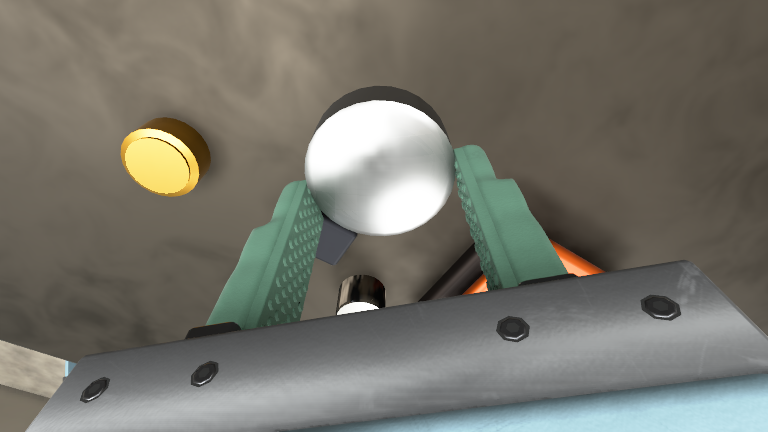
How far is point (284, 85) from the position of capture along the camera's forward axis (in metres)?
0.259

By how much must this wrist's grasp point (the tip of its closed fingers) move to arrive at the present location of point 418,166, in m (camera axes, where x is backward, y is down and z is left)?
(0.013, -0.006, -0.012)

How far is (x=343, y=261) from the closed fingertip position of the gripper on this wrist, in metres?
0.202

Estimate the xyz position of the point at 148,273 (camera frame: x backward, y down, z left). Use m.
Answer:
(-0.353, 0.053, 0.215)

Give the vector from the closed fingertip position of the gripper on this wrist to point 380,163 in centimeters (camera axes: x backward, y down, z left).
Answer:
(1.4, -0.7, 0.2)

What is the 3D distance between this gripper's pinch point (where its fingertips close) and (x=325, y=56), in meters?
0.138

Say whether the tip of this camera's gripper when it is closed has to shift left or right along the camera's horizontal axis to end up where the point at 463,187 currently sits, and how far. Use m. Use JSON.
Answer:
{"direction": "right", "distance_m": 0.025}

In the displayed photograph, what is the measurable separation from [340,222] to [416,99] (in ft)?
0.181

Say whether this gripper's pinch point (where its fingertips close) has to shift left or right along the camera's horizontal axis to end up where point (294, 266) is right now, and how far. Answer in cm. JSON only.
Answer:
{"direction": "left", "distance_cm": 2.8}

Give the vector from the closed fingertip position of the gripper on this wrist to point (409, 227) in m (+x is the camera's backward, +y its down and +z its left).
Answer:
(-0.002, 0.016, -0.010)

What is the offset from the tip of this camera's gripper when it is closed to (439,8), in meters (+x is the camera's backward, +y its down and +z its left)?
(-0.081, -0.114, -0.033)

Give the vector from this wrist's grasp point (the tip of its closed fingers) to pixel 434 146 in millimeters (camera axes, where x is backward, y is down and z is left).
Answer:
(17, -12, -17)

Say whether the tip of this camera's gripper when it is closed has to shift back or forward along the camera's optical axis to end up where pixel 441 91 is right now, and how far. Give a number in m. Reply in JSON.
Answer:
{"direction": "forward", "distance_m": 0.109}

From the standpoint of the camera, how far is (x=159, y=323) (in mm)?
390

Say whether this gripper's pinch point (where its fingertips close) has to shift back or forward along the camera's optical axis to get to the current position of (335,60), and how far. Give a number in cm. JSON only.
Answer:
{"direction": "forward", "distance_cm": 9.8}

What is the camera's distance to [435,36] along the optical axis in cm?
24.2

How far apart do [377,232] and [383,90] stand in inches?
2.14

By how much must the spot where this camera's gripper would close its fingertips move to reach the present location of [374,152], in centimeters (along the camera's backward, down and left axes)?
(1.6, -1.1, 0.4)

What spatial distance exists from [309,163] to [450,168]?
0.168ft

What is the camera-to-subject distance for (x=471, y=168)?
12.7 cm
